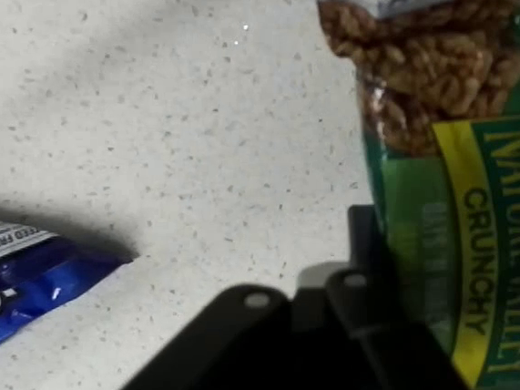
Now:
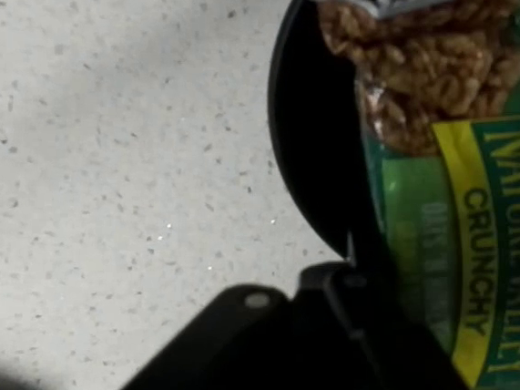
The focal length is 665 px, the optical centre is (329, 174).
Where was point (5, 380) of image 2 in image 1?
[77, 228]
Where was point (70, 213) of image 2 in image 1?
[142, 23]
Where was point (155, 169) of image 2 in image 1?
out of view
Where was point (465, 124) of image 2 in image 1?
moved
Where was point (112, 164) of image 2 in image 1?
out of view
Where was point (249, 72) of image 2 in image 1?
out of view
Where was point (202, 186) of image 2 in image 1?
out of view
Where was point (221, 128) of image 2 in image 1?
out of view
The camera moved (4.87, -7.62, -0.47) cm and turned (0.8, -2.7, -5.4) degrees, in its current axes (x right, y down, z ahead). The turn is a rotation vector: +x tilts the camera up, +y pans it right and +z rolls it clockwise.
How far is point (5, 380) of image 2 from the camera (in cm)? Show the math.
Match in image 1: (77, 228)
Lens distortion: small
With the camera's turn undone = (77, 228) rotated by (-0.8, 2.7, 5.4) degrees = (108, 214)
Shift in y = 214 - 380 = -166 px
Pixels from centre = 214 - 174 = 40 px
Depth = (focal length · move down - pixels from centre · move ahead) / shift = (665 · (-7.62) - 40 · (-0.47)) / (-166) = (-5067.3 - (-18.8)) / (-166) = -5048.5 / (-166) = 30.4 cm
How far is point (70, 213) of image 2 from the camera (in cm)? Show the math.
Match in image 1: (142, 23)
Lens distortion: small
With the camera's turn undone = (142, 23) rotated by (-0.8, 2.7, 5.4) degrees = (190, 19)
Shift in y = 19 - 213 = -194 px
Pixels from centre = 19 - 174 = -155 px
Depth = (focal length · move down - pixels from centre · move ahead) / shift = (665 · (-7.62) - (-155) · (-0.47)) / (-194) = (-5067.3 - 72.85) / (-194) = -5140.15 / (-194) = 26.5 cm
